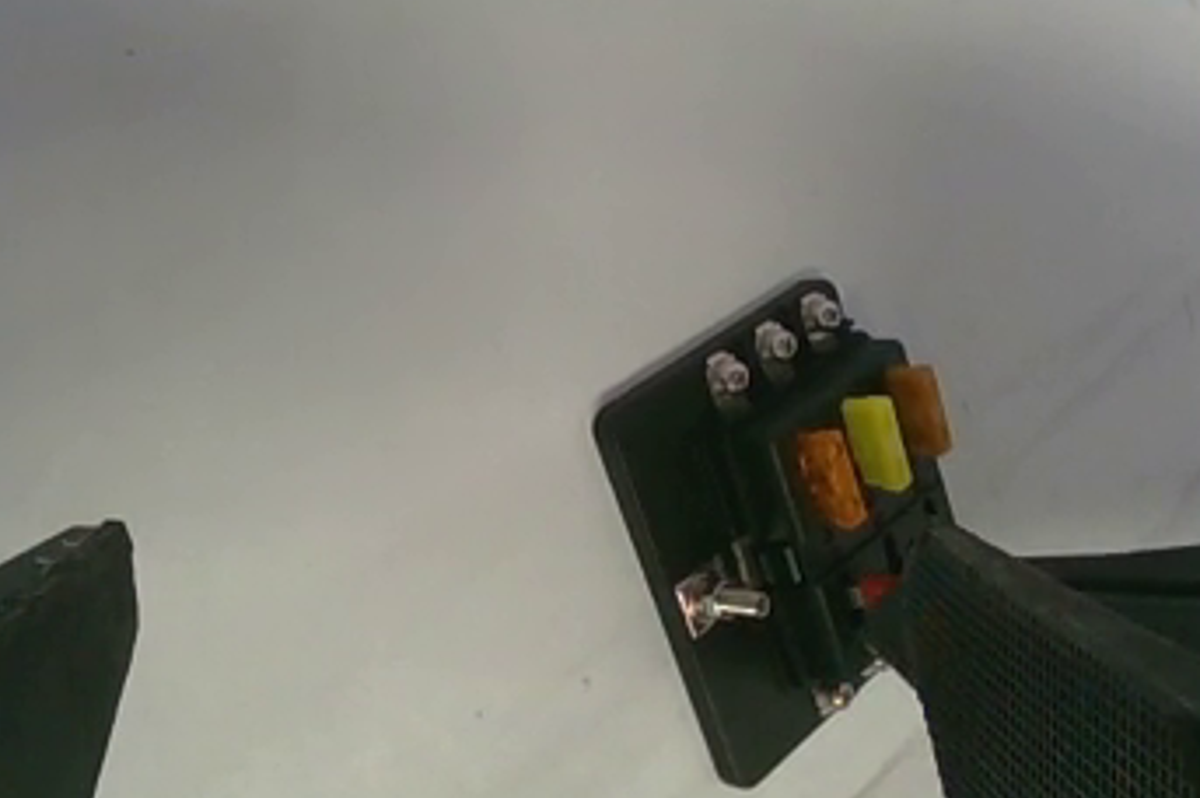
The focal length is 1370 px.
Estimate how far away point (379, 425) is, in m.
0.230
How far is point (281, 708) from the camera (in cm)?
21.9
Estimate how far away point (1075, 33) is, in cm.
35.7
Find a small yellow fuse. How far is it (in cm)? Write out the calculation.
Pixel: (872, 421)
Edges: (865, 398), (891, 492)
Span in the image = √((891 - 865)² + (492 - 398)²) = 98 px
Actual span ≈ 1.9 cm
Distance = focal length × actual span / span in the image = 1370 × 1.9 / 98 = 26.6 cm
